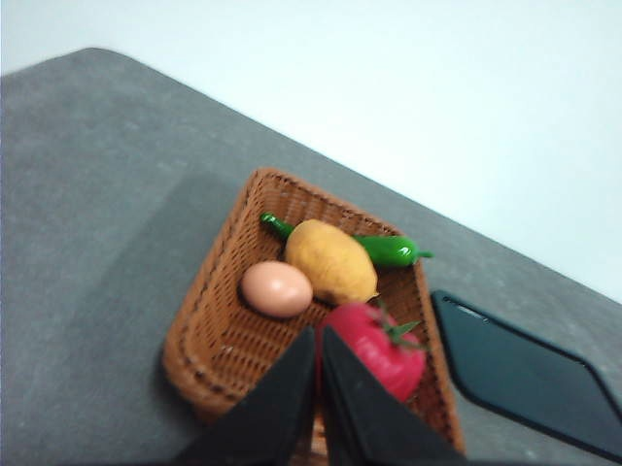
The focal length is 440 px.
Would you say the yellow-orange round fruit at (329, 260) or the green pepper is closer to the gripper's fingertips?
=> The yellow-orange round fruit.
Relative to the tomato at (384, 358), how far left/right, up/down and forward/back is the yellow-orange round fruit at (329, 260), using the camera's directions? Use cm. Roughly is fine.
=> 3 cm left, then 6 cm up, then 9 cm forward.
